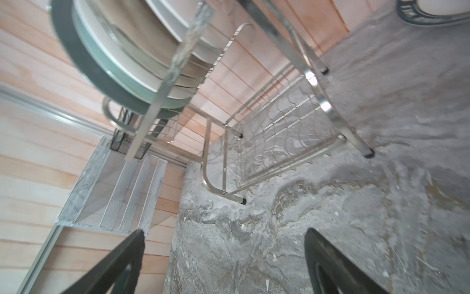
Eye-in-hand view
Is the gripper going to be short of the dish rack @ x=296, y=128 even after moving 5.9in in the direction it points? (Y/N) Y
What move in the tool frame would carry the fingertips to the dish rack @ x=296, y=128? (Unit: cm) Using the gripper's own axes, the move from the fingertips to the dish rack @ x=296, y=128 is 18.2cm to the right, 6.6cm down and 34.2cm forward.
